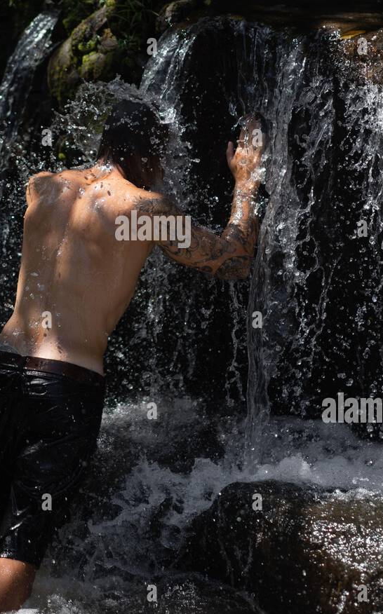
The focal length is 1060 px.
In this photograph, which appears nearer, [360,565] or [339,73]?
[360,565]

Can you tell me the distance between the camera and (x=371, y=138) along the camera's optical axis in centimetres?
514

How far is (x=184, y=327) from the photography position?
5.99 metres

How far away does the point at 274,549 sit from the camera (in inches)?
163

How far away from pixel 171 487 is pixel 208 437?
0.58 m

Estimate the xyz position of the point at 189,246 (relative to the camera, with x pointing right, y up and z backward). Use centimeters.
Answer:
(-1, 24, -419)

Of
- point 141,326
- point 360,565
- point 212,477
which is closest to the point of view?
point 360,565

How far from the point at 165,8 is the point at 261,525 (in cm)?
313

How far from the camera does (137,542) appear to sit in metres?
4.58

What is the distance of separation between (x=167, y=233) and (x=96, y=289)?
0.35 m

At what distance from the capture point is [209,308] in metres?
5.91

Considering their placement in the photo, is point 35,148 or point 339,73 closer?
point 339,73

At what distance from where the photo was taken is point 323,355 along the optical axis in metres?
5.64

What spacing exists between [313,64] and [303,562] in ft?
8.15

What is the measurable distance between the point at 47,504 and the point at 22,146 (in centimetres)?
317

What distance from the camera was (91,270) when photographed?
4.08 m

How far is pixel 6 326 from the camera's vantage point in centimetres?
415

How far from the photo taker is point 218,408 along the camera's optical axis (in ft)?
19.1

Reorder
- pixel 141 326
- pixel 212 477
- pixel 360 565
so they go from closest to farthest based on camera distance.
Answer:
pixel 360 565, pixel 212 477, pixel 141 326

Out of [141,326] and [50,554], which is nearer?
[50,554]

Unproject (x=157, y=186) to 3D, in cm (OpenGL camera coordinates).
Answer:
(-14, 50, -438)

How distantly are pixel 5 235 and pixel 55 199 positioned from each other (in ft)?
7.70

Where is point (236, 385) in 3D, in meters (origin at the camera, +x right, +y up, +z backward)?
(0.25, -0.44, -5.95)
